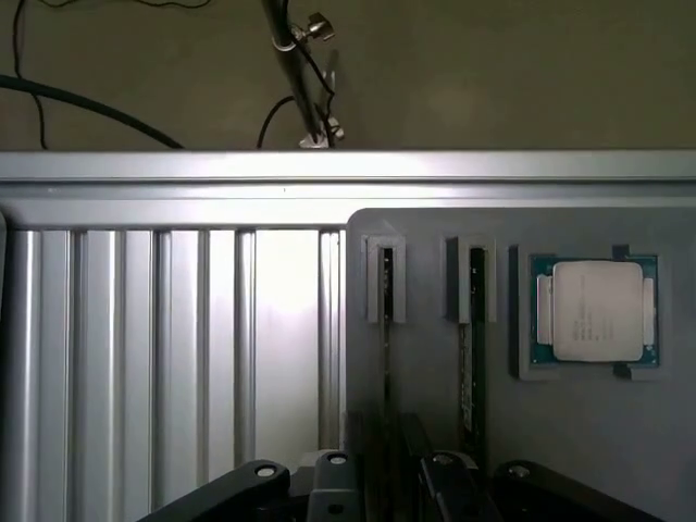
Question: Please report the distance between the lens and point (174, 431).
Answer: It's about 0.202 metres away.

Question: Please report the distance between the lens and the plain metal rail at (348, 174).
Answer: It's about 0.203 metres away.

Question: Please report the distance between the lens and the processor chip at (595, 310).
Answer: It's about 0.178 metres away.

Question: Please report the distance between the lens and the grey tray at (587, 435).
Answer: It's about 0.190 metres away.

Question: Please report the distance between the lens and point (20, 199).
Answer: It's about 0.203 metres away.

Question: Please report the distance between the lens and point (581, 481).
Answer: It's about 0.190 metres away.

